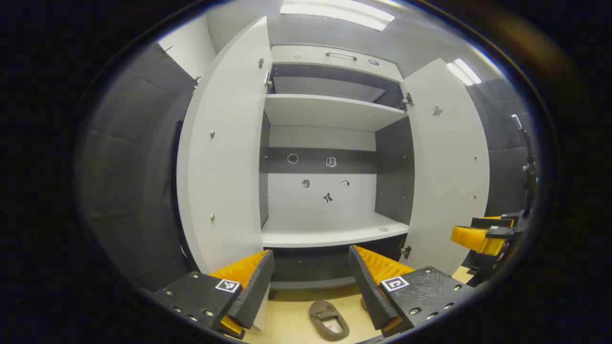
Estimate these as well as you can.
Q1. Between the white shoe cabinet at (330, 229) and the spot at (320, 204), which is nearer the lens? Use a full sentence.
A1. The spot at (320, 204) and the white shoe cabinet at (330, 229) differ in depth, and the closer of them is the white shoe cabinet at (330, 229).

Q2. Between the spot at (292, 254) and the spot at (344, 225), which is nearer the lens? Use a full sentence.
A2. The spot at (344, 225) and the spot at (292, 254) differ in depth, and the closer of them is the spot at (344, 225).

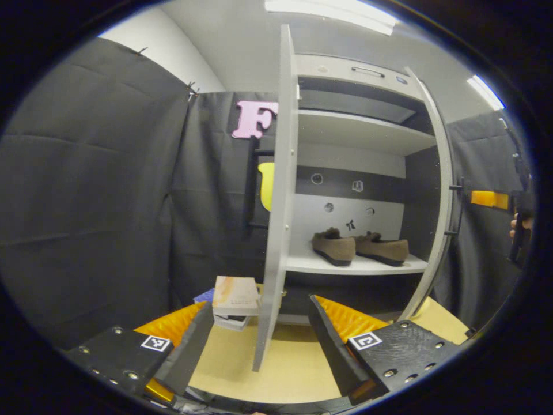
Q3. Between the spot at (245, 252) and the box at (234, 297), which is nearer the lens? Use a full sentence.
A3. The box at (234, 297) and the spot at (245, 252) differ in depth, and the closer of them is the box at (234, 297).

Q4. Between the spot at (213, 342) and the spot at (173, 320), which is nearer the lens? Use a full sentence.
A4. The spot at (173, 320) and the spot at (213, 342) differ in depth, and the closer of them is the spot at (173, 320).

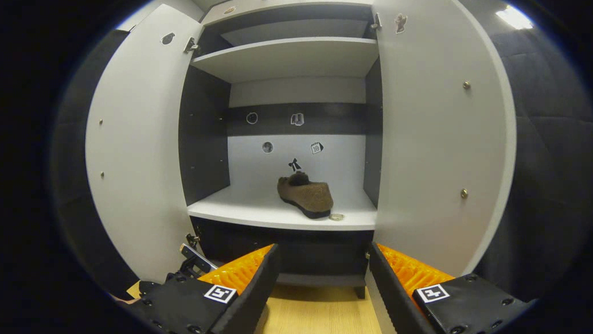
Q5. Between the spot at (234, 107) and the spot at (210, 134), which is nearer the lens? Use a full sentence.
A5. The spot at (210, 134) and the spot at (234, 107) differ in depth, and the closer of them is the spot at (210, 134).

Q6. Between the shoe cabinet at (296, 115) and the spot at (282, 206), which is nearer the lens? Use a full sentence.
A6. The spot at (282, 206) and the shoe cabinet at (296, 115) differ in depth, and the closer of them is the spot at (282, 206).

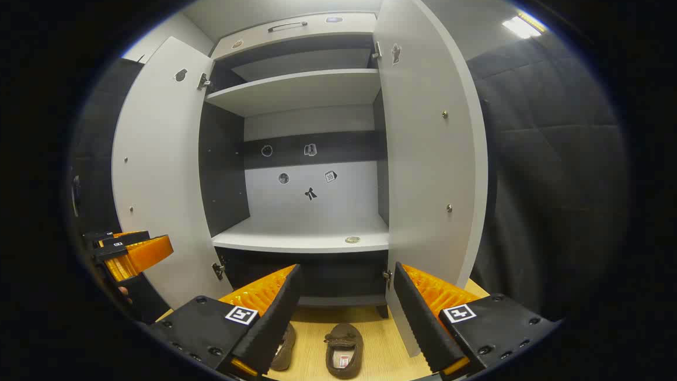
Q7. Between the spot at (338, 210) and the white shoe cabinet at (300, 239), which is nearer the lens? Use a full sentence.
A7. The white shoe cabinet at (300, 239) and the spot at (338, 210) differ in depth, and the closer of them is the white shoe cabinet at (300, 239).

